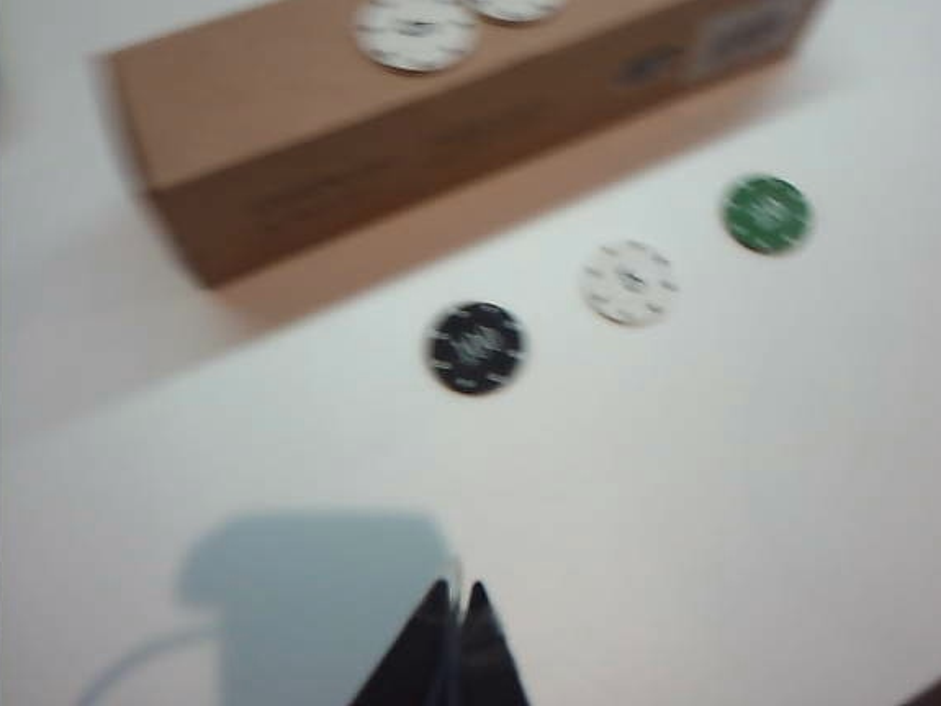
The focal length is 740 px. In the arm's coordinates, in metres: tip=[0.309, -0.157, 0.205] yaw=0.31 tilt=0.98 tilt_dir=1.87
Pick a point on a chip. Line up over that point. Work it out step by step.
Chip: at (766, 215)
Where the gripper would land: (485, 664)
Error right in the image ≈ 0.115 m
Error up in the image ≈ 0.181 m
Image right, in the arm's axes = (cos(yaw), sin(yaw)) = (cos(0.31), sin(0.31)) = (0.952, 0.305)
Image up, in the arm's axes = (-sin(yaw), cos(yaw)) = (-0.305, 0.952)
Move = error right × image right + error up × image up = 0.115 × (0.952, 0.305) + 0.181 × (-0.305, 0.952) = (0.054, 0.207) m
New position = tip + move = (0.309, -0.157) + (0.054, 0.207) = (0.363, 0.050) m
Length of the move = √(0.054² + 0.207²) = 0.214 m
Already lined up (within 0.02 m)? 0.214 ≥ 0.02, so no
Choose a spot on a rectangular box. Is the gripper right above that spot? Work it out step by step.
Rectangular box: at (481, 102)
Where the gripper would land: (485, 664)
Error right in the image ≈ -0.009 m
Error up in the image ≈ 0.187 m
Image right, in the arm's axes = (cos(yaw), sin(yaw)) = (cos(0.31), sin(0.31)) = (0.952, 0.305)
Image up, in the arm's axes = (-sin(yaw), cos(yaw)) = (-0.305, 0.952)
Move = error right × image right + error up × image up = -0.009 × (0.952, 0.305) + 0.187 × (-0.305, 0.952) = (-0.066, 0.175) m
New position = tip + move = (0.309, -0.157) + (-0.066, 0.175) = (0.243, 0.018) m
Length of the move = √((-0.066)² + 0.175²) = 0.187 m
Lined up (within 0.02 m)? 0.187 ≥ 0.02, so no
